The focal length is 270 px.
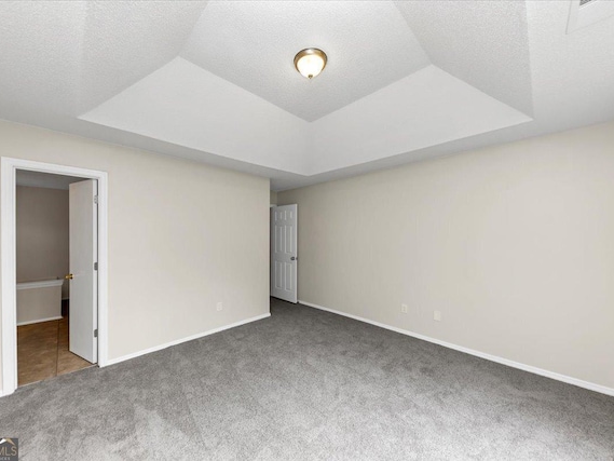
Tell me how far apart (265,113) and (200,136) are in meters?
0.77

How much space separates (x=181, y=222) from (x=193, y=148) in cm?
101

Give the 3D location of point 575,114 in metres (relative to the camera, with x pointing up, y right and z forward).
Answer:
(0.95, 2.21, 2.34)

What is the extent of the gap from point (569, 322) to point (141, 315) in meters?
4.43

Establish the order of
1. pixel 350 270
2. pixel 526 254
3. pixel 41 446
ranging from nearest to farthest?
pixel 41 446, pixel 526 254, pixel 350 270

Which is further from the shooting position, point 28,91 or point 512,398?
point 512,398

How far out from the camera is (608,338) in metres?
2.52

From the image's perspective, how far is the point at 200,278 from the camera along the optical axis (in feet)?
11.9

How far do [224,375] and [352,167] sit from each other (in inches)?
118

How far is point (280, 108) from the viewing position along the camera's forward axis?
3.09m

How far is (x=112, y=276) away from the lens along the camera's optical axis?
2823mm

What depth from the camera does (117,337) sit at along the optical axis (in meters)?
2.85

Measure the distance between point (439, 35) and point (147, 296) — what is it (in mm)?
3709

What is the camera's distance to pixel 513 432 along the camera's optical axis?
1.99 meters

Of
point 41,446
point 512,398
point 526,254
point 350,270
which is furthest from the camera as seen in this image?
point 350,270

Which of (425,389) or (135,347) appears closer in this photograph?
(425,389)

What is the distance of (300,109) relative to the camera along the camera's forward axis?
10.3 ft

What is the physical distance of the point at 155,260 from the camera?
125 inches

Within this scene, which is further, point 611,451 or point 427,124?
point 427,124

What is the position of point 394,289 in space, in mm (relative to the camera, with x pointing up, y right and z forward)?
(-864, 1255, 3998)

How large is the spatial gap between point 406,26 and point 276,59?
101cm

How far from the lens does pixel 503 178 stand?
3044 mm

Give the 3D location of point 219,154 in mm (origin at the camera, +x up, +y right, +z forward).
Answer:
(901, -1054, 3168)
